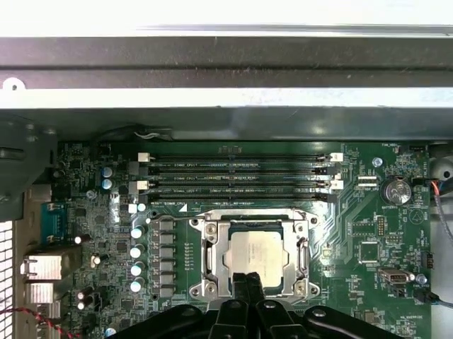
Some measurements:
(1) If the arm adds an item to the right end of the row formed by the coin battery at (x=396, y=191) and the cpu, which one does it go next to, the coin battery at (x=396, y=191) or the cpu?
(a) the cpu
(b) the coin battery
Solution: (b) the coin battery
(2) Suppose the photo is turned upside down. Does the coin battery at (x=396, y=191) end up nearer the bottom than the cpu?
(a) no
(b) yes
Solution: (b) yes
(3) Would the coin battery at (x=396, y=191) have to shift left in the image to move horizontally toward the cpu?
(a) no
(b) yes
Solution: (b) yes
